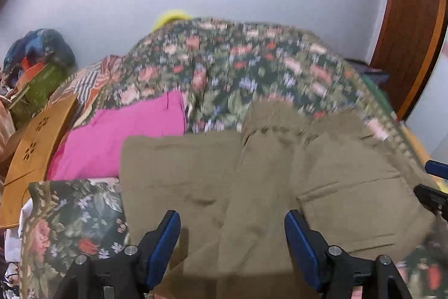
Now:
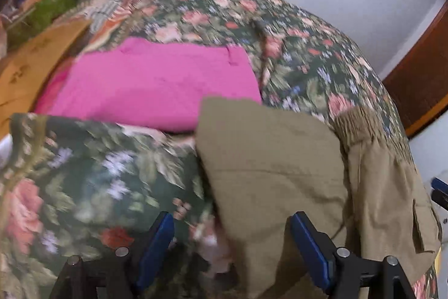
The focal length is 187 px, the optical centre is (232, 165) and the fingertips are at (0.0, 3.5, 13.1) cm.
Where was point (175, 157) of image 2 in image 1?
[114, 193]
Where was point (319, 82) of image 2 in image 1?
[242, 92]
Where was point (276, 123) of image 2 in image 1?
[174, 147]
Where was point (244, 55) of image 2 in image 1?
[178, 96]
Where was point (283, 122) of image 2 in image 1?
[180, 144]
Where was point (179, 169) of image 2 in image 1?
[118, 200]
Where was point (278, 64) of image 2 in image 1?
[206, 92]
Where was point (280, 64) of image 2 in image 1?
[209, 91]
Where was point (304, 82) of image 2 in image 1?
[225, 100]
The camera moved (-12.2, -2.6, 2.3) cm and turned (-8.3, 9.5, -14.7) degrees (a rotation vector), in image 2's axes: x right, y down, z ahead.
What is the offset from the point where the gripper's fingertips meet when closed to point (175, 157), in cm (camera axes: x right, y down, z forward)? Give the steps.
Same point in image 1: (114, 193)
Lens distortion: too large to triangulate
Depth ≈ 13.6 cm
Right of the camera ≈ -4.3 cm
Down from the camera ≈ -0.6 cm
Offset = (right, down, depth) - fingertips = (-4.3, -0.6, 13.6) - (0.0, 3.5, 13.1) = (-4.3, -4.1, 0.5) cm
Would the fingertips close on that exact spot? no
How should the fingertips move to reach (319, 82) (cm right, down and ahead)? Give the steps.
Same point in image 1: (242, 92)
Lens distortion: too large to triangulate
Depth ≈ 23.3 cm
Right of the camera ≈ 12.8 cm
Down from the camera ≈ -12.3 cm
Offset = (right, down, depth) - fingertips = (12.8, -12.3, 23.3) - (0.0, 3.5, 13.1) = (12.8, -15.8, 10.2) cm
Would the fingertips close on that exact spot? no
